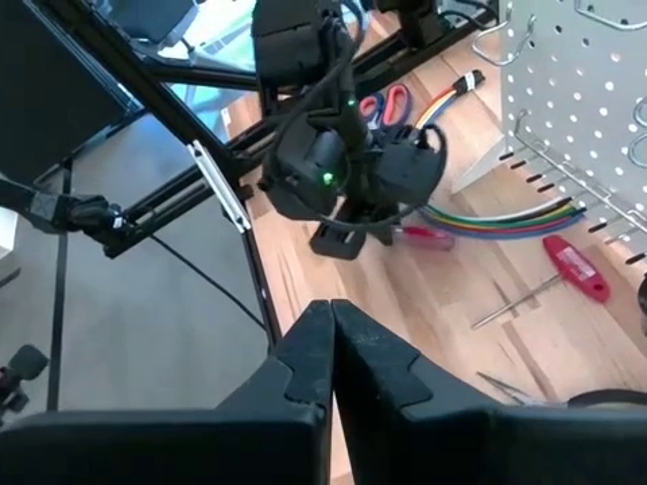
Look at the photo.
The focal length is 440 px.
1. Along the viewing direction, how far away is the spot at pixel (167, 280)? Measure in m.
1.767m.
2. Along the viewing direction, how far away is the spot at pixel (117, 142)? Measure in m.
2.442m.
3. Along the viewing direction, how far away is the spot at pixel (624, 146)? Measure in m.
0.356m.
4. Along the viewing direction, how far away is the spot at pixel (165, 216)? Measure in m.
0.737m.
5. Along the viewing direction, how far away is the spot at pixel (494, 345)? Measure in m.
0.439m.
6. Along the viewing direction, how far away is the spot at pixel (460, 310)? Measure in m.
0.467m.
